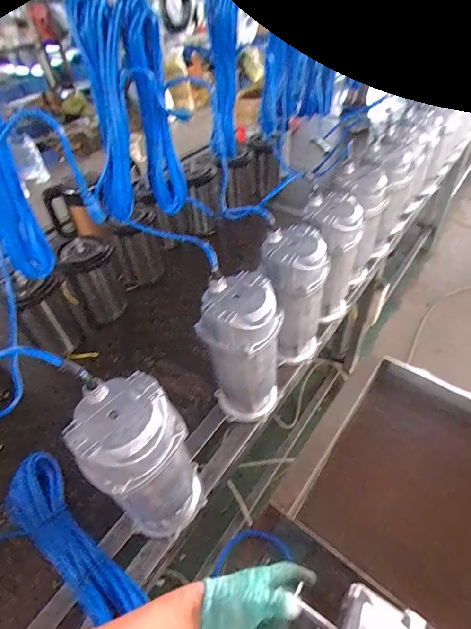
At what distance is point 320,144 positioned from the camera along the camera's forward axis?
1.823m

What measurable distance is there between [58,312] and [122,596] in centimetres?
61.7

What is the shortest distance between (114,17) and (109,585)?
902mm

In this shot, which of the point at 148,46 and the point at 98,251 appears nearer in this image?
the point at 148,46

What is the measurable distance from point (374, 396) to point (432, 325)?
4.653 feet

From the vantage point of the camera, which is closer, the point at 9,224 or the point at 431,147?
the point at 9,224

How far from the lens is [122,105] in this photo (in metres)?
0.647

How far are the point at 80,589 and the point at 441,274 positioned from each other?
7.463 ft

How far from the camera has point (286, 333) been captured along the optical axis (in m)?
0.741

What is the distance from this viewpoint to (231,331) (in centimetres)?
55.7

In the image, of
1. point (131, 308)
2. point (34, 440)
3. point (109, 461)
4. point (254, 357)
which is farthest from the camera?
point (131, 308)

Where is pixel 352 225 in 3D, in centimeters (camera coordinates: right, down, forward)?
(24.2, -18.4, 74.0)

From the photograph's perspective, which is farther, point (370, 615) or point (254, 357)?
point (254, 357)

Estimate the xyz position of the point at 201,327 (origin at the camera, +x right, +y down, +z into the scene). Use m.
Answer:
(-0.058, 0.022, 0.612)

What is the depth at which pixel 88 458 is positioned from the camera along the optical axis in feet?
1.341

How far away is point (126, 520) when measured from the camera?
0.643 metres

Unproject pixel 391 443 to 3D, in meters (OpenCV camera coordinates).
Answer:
(0.358, 0.294, 0.816)

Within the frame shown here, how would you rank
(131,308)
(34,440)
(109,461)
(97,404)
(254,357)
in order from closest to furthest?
(109,461), (97,404), (254,357), (34,440), (131,308)

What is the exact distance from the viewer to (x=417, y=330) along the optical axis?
1985 mm

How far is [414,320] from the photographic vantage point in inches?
79.57

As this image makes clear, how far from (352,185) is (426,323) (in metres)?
1.481

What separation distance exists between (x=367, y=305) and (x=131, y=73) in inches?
41.54

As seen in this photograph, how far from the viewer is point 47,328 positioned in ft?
2.883
